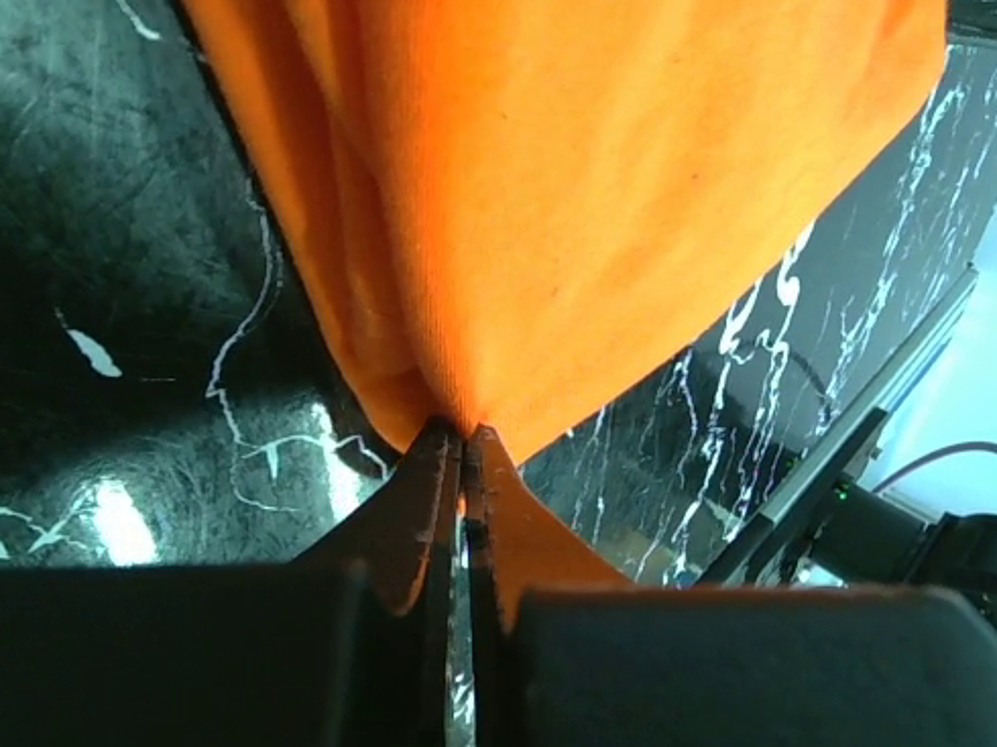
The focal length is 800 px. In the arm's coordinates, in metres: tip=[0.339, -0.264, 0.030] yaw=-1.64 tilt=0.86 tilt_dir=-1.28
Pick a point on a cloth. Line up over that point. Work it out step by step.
Cloth: at (574, 108)
Spot straight below the gripper: (398, 397)
Gap right in the image ≈ 0.033 m
Gap up in the image ≈ 0.054 m
Image right, in the arm's axes = (cos(yaw), sin(yaw)) = (cos(-1.64), sin(-1.64)) = (-0.069, -0.998)
Image up, in the arm's axes = (-sin(yaw), cos(yaw)) = (0.998, -0.069)
Move = gap right * image right + gap up * image up = 0.033 * (-0.069, -0.998) + 0.054 * (0.998, -0.069) = (0.052, -0.037) m
Target = tip + move = (0.339, -0.264) + (0.052, -0.037) = (0.391, -0.301) m
Distance to move = sqrt(0.052^2 + (-0.037)^2) = 0.064 m
Lined up before moving (within 0.02 m)? 0.064 >= 0.02, so no
